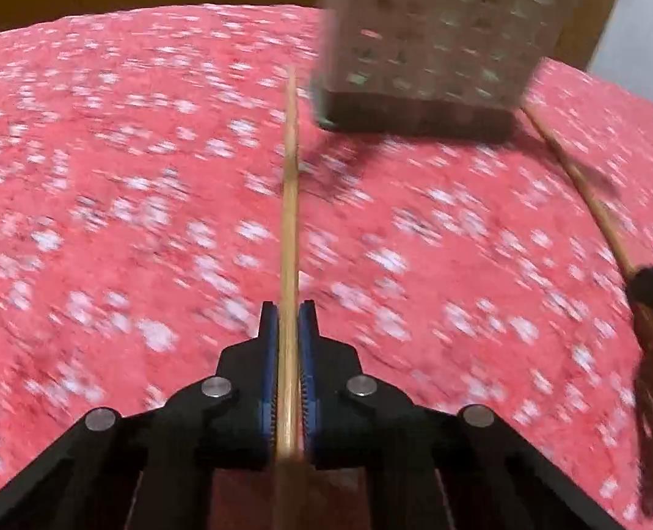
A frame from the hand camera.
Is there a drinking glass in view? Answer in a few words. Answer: No, there isn't one.
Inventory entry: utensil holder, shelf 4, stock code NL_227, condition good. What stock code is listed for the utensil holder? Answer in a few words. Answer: Stock code NL_227
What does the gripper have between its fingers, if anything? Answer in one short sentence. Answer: It is holding a thin, light-brown wooden stick.
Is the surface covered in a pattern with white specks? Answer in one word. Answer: Yes
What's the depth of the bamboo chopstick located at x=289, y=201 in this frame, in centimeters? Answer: 15.6
